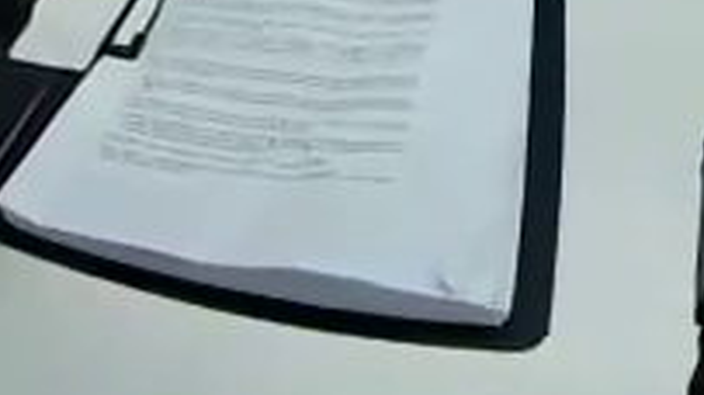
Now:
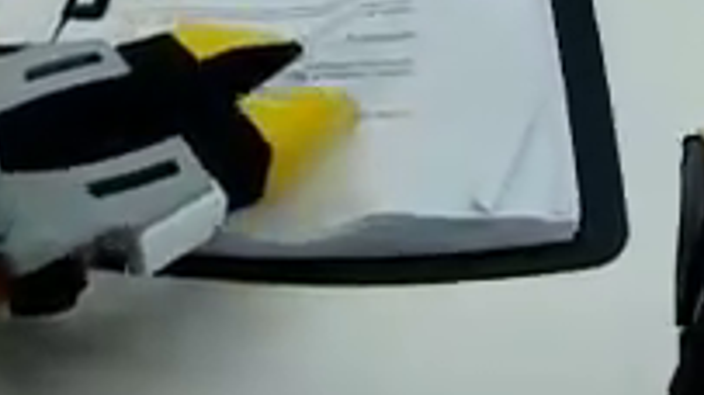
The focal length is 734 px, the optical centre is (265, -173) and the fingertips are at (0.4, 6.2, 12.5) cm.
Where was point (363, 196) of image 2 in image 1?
[338, 257]
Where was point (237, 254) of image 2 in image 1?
[223, 286]
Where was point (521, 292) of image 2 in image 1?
[457, 361]
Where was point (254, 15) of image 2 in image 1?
[272, 81]
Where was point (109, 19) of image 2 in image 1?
[141, 61]
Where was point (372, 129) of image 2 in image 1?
[357, 202]
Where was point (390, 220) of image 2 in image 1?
[355, 282]
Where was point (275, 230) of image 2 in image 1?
[259, 271]
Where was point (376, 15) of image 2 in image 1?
[379, 104]
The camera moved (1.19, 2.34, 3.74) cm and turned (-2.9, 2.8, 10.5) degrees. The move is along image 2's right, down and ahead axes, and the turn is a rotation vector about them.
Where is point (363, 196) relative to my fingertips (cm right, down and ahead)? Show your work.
Same point in image 1: (338, 257)
Lens distortion: too large to triangulate
Depth ≈ 20.5 cm
Right of the camera ≈ 3.0 cm
Down from the camera ≈ 11.4 cm
From the fingertips = (right, down, depth) - fingertips = (3.0, 11.4, 20.5) - (0.4, 6.2, 12.5) = (2.6, 5.2, 8.0) cm
Between the fingers? no
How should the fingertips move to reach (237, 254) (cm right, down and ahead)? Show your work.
Same point in image 1: (223, 286)
Lens distortion: too large to triangulate
Depth ≈ 21.1 cm
Right of the camera ≈ -0.9 cm
Down from the camera ≈ 14.0 cm
From the fingertips = (right, down, depth) - fingertips = (-0.9, 14.0, 21.1) - (0.4, 6.2, 12.5) = (-1.3, 7.8, 8.6) cm
Between the fingers? no
